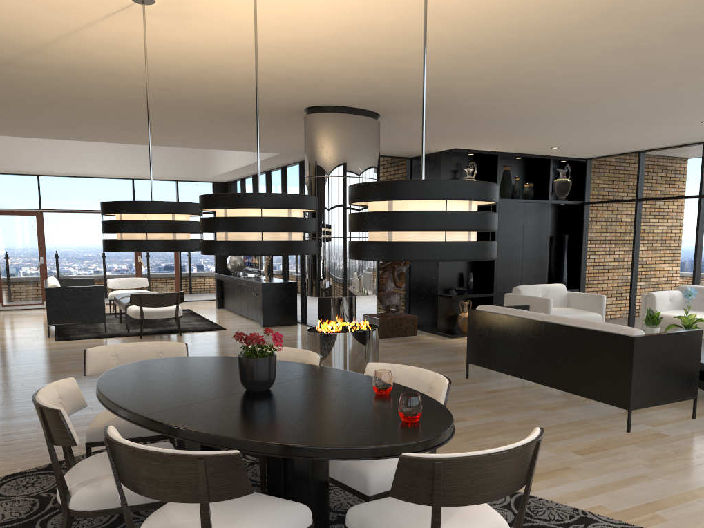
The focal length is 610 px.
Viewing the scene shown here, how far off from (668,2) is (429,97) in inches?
96.6

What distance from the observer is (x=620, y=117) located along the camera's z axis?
260 inches

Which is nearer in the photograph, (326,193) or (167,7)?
(167,7)

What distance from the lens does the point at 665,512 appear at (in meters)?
3.23

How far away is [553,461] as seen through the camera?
3.99 metres

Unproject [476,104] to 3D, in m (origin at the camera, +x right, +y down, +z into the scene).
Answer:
(1.18, -1.50, 5.97)

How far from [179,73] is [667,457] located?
14.8 feet

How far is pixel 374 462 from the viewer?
2.79m

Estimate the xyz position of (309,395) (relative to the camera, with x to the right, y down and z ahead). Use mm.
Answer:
(-198, 607, 2773)

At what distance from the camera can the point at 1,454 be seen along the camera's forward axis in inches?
162

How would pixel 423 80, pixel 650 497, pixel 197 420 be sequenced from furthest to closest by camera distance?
pixel 650 497
pixel 197 420
pixel 423 80

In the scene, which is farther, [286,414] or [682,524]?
[682,524]

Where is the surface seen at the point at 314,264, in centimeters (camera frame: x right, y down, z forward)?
(-37, 1, 610)

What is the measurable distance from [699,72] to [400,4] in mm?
2755

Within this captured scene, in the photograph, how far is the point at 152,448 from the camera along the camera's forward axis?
6.46 ft

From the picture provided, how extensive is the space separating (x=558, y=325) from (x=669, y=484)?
1.83 meters

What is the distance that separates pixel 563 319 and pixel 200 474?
4.09 m

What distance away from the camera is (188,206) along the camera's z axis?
129 inches

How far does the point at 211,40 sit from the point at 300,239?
1.93 metres

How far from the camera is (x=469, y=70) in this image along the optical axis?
475 centimetres

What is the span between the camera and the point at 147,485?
6.57 ft

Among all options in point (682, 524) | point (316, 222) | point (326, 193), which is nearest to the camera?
point (316, 222)
